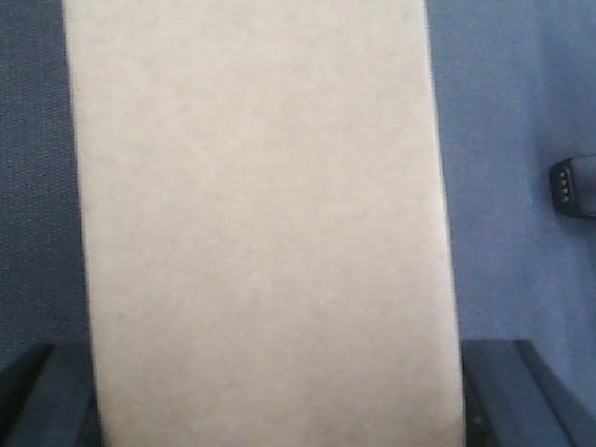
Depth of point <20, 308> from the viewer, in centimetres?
Close to 28.6 centimetres.
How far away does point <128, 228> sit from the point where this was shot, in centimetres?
8.3 centimetres from the camera.
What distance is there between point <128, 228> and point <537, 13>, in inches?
Best guess: 20.5 inches.
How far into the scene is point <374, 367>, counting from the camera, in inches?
Its depth is about 3.3 inches.
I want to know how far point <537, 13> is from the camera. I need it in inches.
I'd estimate 21.1 inches.
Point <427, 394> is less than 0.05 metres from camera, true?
No
